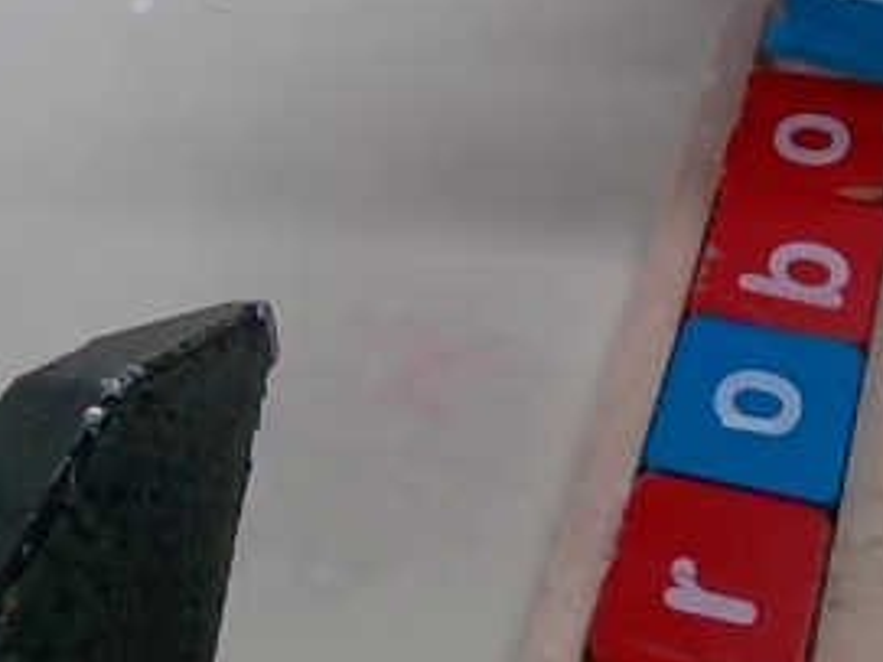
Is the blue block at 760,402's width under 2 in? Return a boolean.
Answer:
true
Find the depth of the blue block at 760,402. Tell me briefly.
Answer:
8.1 in from the camera.
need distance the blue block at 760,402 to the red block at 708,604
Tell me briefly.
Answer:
They're about 1.4 in apart.
